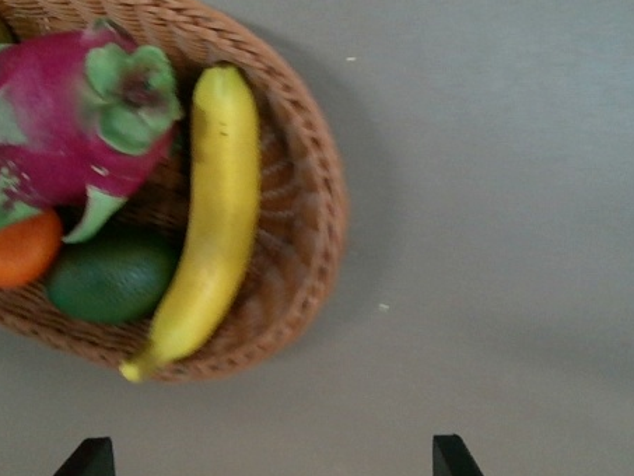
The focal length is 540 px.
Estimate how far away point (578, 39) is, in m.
0.338
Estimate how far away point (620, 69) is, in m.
0.341
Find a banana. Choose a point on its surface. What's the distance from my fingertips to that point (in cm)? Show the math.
Where the fingertips would meet: pixel (274, 445), depth ≈ 16.4 cm
Banana: pixel (224, 210), depth ≈ 33.5 cm
Ahead = object depth - fingertip depth = 33.5 - 16.4 = 17.1 cm
Right of the fingertips ≈ -4.2 cm
Down from the fingertips ≈ -8.3 cm
Straight-line distance = sqrt(ahead^2 + right^2 + down^2) = sqrt(17.1^2 + (-4.2)^2 + (-8.3)^2) = 19.5 cm
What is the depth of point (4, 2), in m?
0.334
